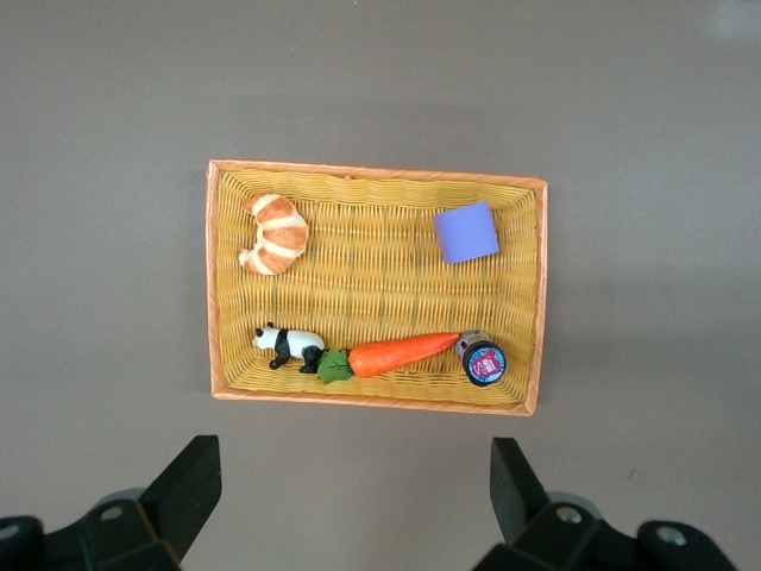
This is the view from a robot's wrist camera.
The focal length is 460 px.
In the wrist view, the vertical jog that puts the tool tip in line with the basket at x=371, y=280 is 1.5 inches up.
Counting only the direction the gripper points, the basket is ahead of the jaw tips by 17.4 inches.
